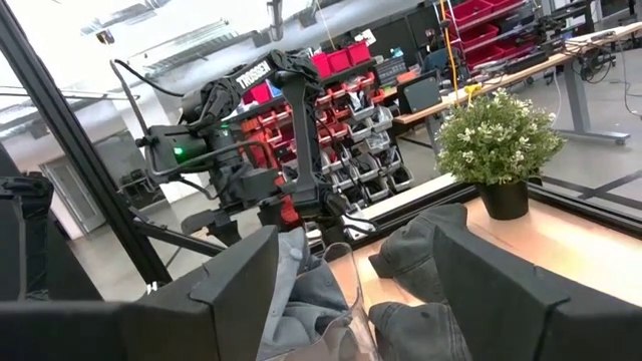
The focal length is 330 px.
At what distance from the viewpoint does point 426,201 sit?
2.372 feet

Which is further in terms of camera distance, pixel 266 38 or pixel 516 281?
pixel 266 38

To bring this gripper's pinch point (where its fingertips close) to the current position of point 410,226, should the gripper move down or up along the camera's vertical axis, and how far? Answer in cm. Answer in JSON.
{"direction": "down", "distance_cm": 5.5}

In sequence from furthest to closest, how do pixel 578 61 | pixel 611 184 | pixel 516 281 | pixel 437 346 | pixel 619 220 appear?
pixel 578 61
pixel 611 184
pixel 619 220
pixel 437 346
pixel 516 281

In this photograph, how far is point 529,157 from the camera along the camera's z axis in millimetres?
475

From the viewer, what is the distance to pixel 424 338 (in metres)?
0.34

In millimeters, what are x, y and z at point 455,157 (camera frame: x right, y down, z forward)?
(220, -40, 530)

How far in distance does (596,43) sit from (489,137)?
2.44 m

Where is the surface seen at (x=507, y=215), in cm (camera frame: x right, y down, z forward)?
(32.0, 5.7, 55.6)

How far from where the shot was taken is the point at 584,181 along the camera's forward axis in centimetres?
210.0

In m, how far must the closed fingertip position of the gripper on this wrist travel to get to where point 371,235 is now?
0.58

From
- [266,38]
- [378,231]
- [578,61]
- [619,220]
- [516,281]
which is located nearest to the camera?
[516,281]

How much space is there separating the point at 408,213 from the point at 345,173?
1.66 metres

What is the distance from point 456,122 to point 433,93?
190.3 centimetres

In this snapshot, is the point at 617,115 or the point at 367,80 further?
the point at 617,115

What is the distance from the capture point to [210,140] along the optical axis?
18.74 inches

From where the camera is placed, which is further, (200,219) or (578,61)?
(578,61)

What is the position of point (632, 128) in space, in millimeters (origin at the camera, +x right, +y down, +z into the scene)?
(2305, -398, 2377)

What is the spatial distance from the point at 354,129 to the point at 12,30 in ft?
6.25

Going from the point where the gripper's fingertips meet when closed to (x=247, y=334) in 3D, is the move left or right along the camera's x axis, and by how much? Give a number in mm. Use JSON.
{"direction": "left", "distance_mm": 28}

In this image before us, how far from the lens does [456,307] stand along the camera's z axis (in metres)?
0.09

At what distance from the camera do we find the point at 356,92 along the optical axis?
2.21 meters

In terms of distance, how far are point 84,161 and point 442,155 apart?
2.085 feet

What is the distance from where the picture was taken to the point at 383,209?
77.0 centimetres

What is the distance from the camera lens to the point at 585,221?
0.48 metres

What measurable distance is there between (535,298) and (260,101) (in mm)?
2432

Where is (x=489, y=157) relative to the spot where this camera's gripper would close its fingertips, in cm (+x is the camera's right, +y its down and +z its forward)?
(24.5, -5.6, 38.3)
